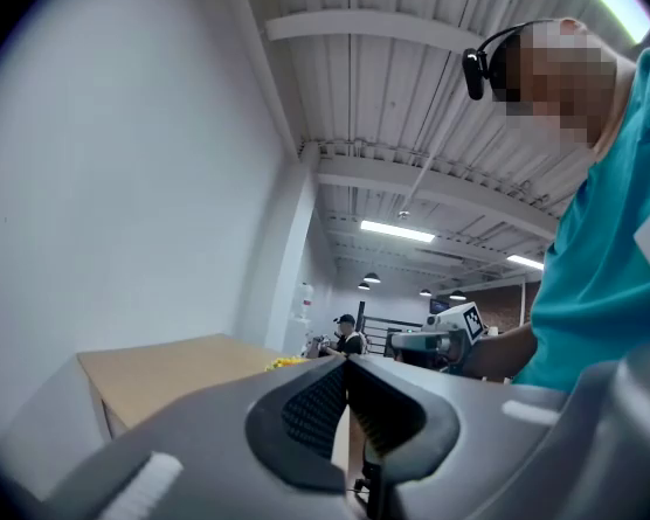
Prompt: Measure the straight-line distance from the spot at 450,164 to the spot at 469,283. Give it in m.
Response: 4.70 metres or so.

Prompt: Measure the straight-line distance from the spot at 442,170 to the spot at 345,108. Give it in m.
Response: 1.37 metres or so.

Prompt: Measure the straight-line distance from the spot at 447,284 to the spot at 278,193. Give it in m.
Response: 5.58 metres or so.

Prompt: Let me know the depth of the spot at 278,193. Give it in m.
Response: Maybe 1.77 metres.

Prompt: what depth is the spot at 299,296 at
Give it in m.
Response: Around 2.30 metres.

Prompt: Depth reading at the spot at 450,164? Give it in m.
Response: The depth is 1.67 metres.

Prompt: In terms of distance from the camera, by what margin does the spot at 447,284 exceed the spot at 442,170? Give it in m.
Response: 3.06 metres, approximately.

